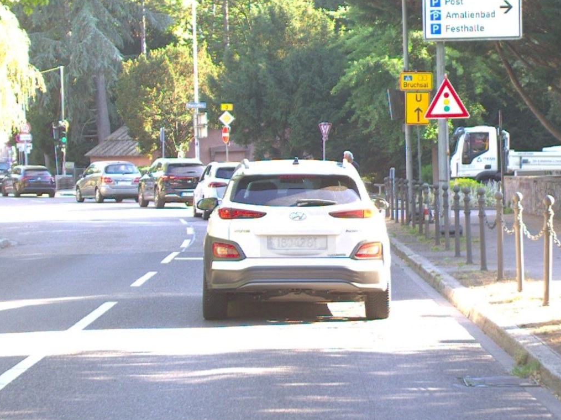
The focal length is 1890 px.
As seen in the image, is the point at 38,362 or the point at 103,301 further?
the point at 103,301

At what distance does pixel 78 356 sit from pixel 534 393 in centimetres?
368

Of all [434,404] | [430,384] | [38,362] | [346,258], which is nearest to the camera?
[434,404]

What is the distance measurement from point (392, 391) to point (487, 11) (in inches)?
932

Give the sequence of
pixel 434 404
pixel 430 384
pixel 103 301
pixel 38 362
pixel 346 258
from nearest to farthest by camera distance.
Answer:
pixel 434 404 < pixel 430 384 < pixel 38 362 < pixel 346 258 < pixel 103 301

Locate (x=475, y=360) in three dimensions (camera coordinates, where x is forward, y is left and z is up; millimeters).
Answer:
(14491, -1494, -1143)

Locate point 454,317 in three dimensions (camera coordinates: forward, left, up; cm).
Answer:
(1837, -169, -103)

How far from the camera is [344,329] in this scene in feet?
55.7

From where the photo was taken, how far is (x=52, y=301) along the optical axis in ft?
68.3

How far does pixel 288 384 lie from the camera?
41.8ft

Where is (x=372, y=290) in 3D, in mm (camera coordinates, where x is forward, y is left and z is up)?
(18043, -878, -766)

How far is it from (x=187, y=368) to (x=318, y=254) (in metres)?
4.20

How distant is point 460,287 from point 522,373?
823 centimetres

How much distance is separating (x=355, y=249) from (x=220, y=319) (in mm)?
1516

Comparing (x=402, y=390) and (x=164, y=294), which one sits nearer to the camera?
(x=402, y=390)

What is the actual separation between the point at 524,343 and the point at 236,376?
10.6ft

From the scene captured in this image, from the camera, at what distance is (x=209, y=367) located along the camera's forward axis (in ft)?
45.6

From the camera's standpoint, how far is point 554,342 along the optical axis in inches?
586

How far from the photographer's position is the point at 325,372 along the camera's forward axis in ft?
44.6

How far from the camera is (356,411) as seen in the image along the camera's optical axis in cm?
1153

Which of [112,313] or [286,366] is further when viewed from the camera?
[112,313]

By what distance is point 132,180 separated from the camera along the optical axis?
7095 cm

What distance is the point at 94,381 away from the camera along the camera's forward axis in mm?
12908
